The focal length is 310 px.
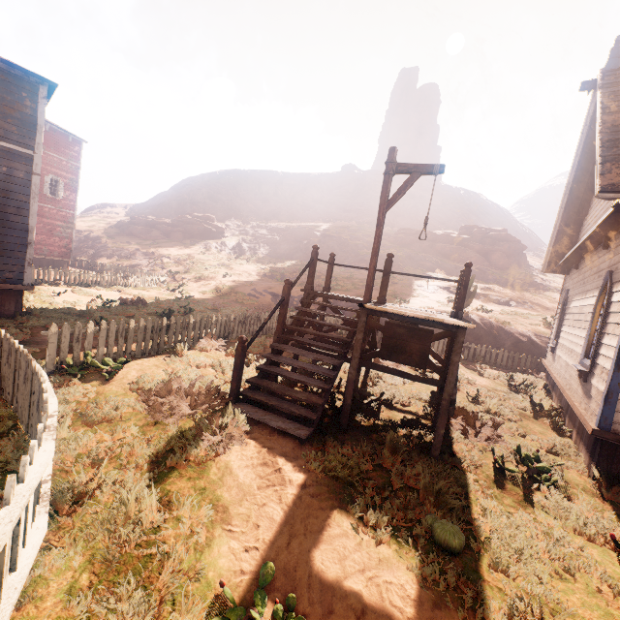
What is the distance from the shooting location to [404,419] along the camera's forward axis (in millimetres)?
6609

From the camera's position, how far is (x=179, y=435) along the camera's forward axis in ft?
14.1

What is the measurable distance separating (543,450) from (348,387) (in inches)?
177

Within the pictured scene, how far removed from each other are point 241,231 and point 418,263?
3012cm

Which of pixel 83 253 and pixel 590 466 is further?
pixel 83 253

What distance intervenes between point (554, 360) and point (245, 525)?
12.7m

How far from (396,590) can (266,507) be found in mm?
1526

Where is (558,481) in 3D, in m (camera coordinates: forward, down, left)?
(5.21, 2.89, -4.17)

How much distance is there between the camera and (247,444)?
4.70 m

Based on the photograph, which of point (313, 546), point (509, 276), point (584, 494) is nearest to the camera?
point (313, 546)

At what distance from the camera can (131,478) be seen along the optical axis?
11.9 ft

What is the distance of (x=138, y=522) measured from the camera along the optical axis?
3004 mm

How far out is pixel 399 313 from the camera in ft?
17.4

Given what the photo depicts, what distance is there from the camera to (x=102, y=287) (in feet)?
65.7

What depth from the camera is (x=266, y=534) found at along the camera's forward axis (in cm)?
326

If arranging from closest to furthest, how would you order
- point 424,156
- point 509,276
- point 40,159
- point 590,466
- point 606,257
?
1. point 590,466
2. point 606,257
3. point 40,159
4. point 509,276
5. point 424,156

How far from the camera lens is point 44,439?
112 inches

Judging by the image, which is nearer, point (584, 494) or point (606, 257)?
point (584, 494)

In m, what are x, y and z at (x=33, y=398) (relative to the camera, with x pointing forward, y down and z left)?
(3.99, 1.14, 3.56)

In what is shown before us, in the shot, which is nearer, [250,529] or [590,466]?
[250,529]

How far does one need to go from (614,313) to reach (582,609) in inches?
209

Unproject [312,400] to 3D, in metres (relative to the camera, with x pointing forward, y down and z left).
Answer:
(5.48, 1.60, -0.04)

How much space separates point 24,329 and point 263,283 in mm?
20529
